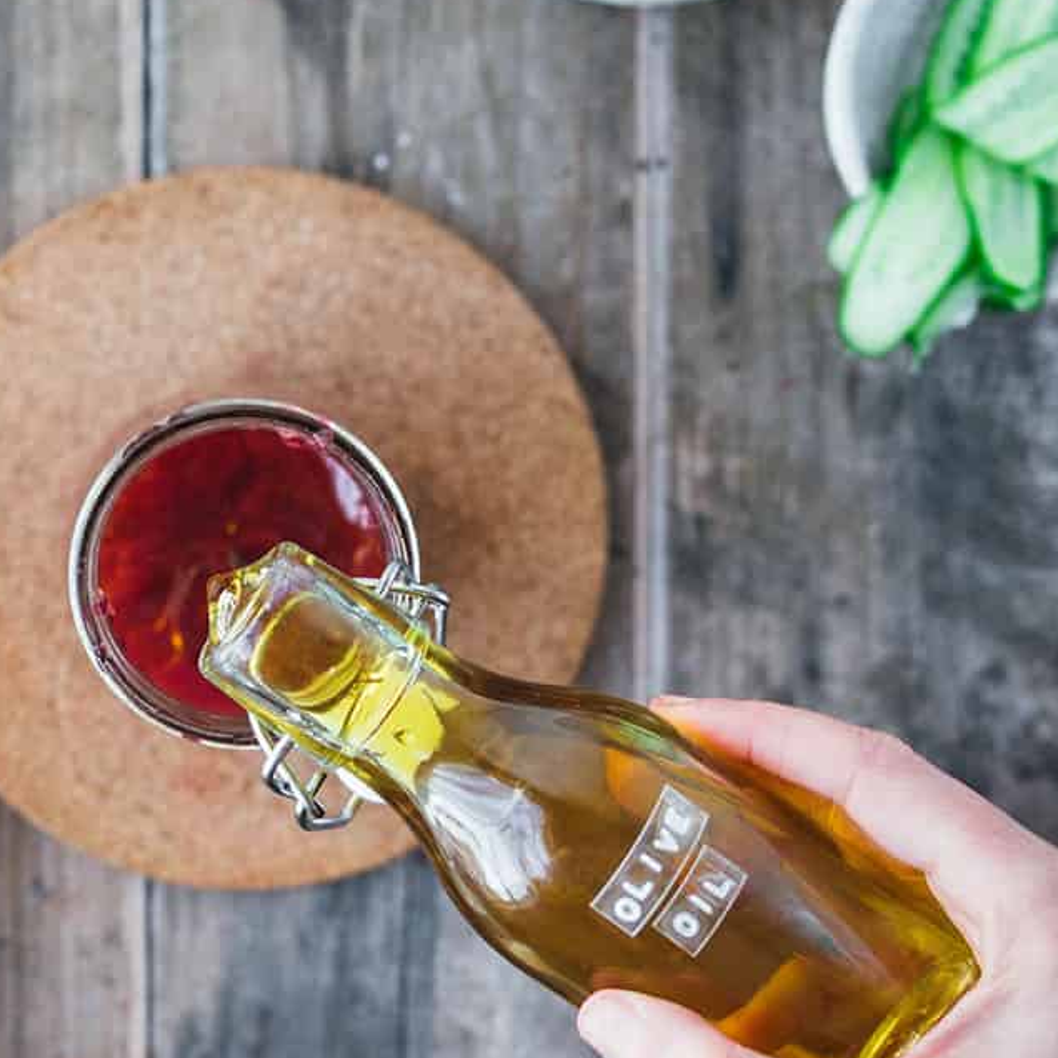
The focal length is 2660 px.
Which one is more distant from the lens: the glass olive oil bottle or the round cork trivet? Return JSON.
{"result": "round cork trivet"}
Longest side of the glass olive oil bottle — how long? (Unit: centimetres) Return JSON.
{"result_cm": 16.9}
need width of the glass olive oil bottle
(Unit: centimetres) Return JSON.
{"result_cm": 5.7}
